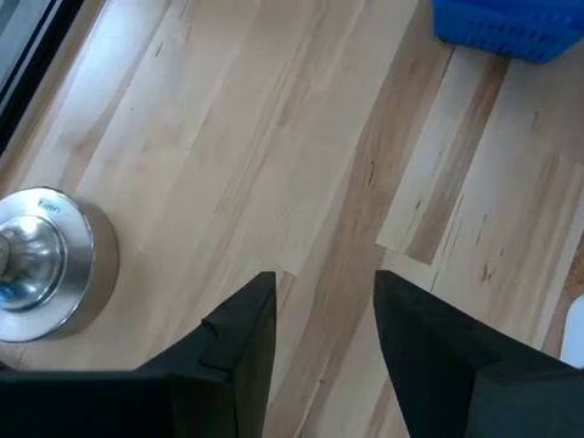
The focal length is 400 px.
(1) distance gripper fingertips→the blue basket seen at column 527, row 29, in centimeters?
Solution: 24.6 cm
